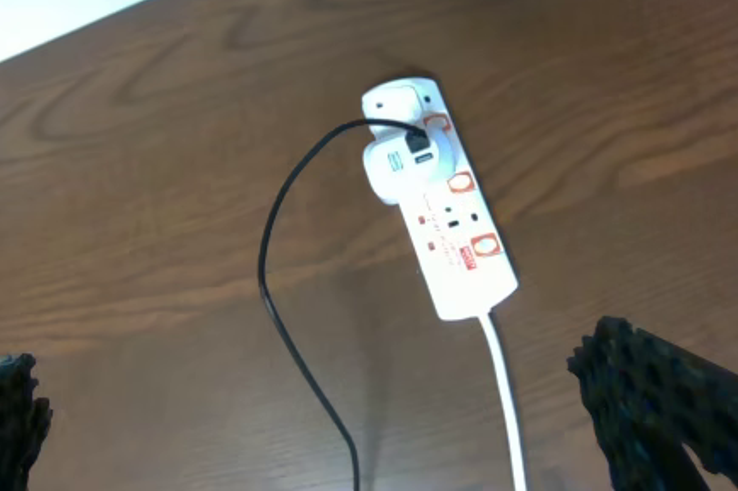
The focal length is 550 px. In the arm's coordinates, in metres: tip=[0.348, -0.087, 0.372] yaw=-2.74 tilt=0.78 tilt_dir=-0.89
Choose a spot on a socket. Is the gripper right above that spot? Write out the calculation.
Socket: at (446, 220)
Going straight down, the gripper lands at: (410, 366)
Offset right in the picture ≈ 0.036 m
Offset up in the picture ≈ 0.114 m
Picture right, in the arm's axes = (cos(yaw), sin(yaw)) = (cos(-2.74), sin(-2.74)) = (-0.920, -0.391)
Picture up, in the arm's axes = (-sin(yaw), cos(yaw)) = (0.391, -0.920)
Move = offset right × picture right + offset up × picture up = 0.036 × (-0.920, -0.391) + 0.114 × (0.391, -0.920) = (0.011, -0.119) m
Goal = tip + move = (0.348, -0.087) + (0.011, -0.119) = (0.359, -0.206) m
Distance to move = √(0.011² + (-0.119)²) = 0.120 m
Lined up (within 0.02 m)? 0.120 ≥ 0.02, so no
